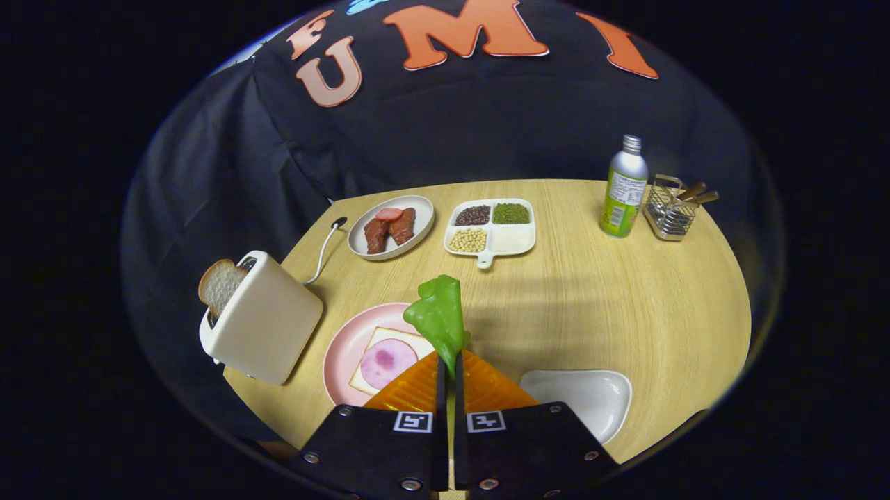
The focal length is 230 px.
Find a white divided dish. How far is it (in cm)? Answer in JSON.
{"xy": [508, 237], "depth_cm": 37.0}
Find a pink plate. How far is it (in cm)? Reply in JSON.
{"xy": [348, 346], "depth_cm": 28.5}
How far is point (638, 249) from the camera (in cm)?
28.3
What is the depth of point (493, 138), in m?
0.528
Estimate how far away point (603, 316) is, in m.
0.236
